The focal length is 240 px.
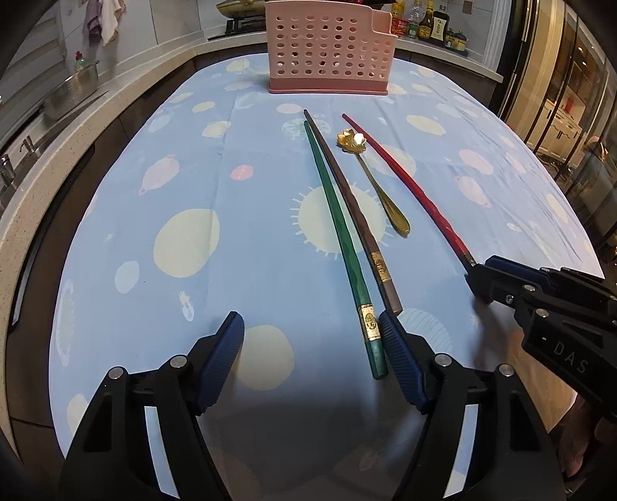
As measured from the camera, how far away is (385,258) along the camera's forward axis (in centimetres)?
14.1

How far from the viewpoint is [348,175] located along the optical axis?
0.181 meters

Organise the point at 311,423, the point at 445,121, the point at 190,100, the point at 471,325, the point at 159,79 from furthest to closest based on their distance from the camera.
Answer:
the point at 159,79 > the point at 190,100 > the point at 445,121 > the point at 471,325 > the point at 311,423

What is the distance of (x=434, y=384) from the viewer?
0.207 ft

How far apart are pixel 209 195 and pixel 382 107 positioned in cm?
24.8

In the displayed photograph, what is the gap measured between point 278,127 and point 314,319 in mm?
194

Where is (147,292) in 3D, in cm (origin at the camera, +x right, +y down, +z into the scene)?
(-10.3, 2.7, 12.4)

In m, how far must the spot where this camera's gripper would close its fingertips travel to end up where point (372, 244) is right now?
0.057

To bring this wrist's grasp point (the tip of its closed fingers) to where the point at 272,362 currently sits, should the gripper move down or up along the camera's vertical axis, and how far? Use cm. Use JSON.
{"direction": "down", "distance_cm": 2.1}

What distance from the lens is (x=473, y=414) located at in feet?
0.283

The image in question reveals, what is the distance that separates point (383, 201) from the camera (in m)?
0.166

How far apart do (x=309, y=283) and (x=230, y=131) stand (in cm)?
18.7

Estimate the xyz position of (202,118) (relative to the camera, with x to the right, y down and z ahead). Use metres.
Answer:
(-0.132, -0.163, 0.240)

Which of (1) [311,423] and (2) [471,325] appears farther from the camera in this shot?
(2) [471,325]

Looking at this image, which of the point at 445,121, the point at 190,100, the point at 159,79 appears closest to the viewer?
the point at 445,121

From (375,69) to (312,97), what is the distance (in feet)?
0.359

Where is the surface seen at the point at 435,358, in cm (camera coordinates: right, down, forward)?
(4.6, 4.0, 7.1)

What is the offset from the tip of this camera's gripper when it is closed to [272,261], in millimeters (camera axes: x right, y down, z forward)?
(-22, -28, 8)

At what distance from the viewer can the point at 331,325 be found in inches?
4.69

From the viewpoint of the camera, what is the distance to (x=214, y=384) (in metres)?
0.075

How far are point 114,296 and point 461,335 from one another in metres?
0.225

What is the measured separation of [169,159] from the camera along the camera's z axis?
19.6 cm

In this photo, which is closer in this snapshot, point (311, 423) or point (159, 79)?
point (311, 423)

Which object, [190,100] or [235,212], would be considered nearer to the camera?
[235,212]

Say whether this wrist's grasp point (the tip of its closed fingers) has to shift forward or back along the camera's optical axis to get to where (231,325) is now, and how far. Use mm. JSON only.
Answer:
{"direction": "back", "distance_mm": 31}

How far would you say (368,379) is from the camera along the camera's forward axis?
0.103m

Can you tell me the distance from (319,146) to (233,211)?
10.3 cm
